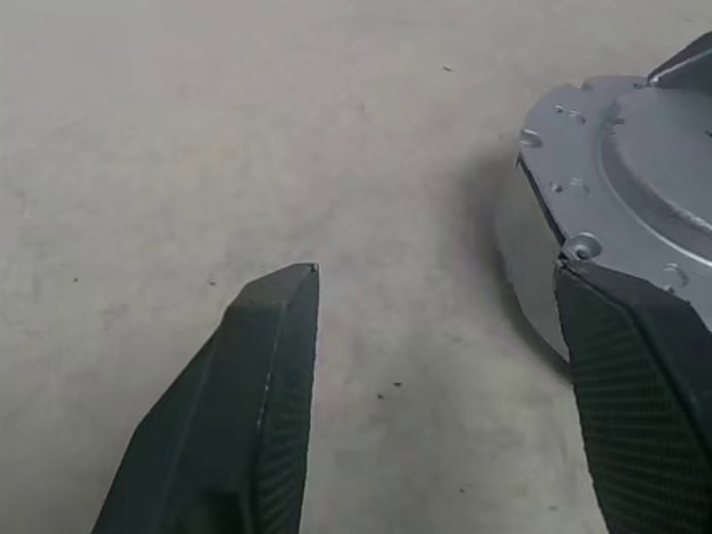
Input: i need the depth for point <412, 240>
Tell me briefly.
Output: 15.7 cm or so.
Input: Guess how far point <660, 415> is from the lens. Tell me briefly.
Output: It's about 6.8 cm away.
Input: Please identify which of point <262, 96> and point <546, 188> is nearest the camera. Tell me briefly.
Output: Point <546, 188>, I think.
